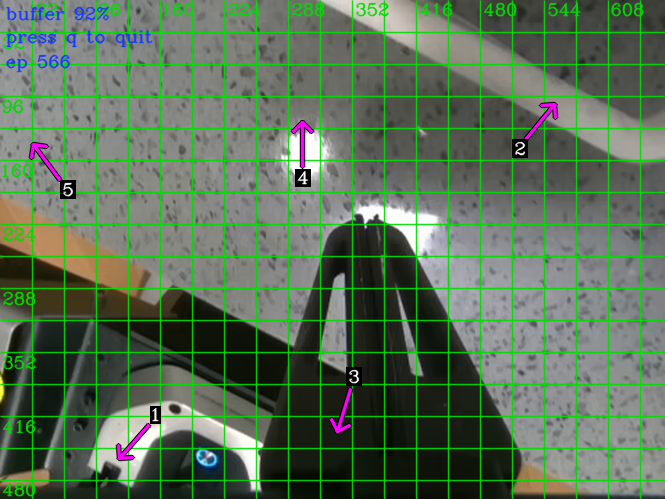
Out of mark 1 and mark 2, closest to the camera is mark 2.
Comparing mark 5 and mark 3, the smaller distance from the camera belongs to mark 3.
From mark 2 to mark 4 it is 7.9 centimetres.
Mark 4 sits 15.5 centimetres from the camera.
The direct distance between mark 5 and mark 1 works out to 21.2 centimetres.
